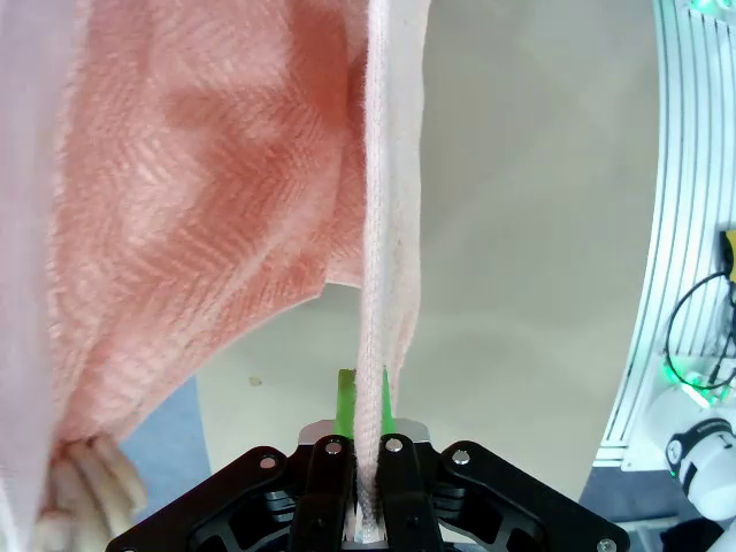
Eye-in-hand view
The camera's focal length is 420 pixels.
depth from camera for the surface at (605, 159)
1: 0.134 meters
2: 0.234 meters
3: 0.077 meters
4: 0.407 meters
4
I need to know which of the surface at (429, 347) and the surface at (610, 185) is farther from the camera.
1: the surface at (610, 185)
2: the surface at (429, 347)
2
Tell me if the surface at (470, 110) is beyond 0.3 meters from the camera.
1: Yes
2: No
1
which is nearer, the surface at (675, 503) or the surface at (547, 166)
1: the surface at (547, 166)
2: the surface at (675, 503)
1
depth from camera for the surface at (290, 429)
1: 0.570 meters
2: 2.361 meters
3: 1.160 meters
1
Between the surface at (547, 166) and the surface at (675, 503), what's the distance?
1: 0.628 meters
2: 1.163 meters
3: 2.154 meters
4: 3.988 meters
3
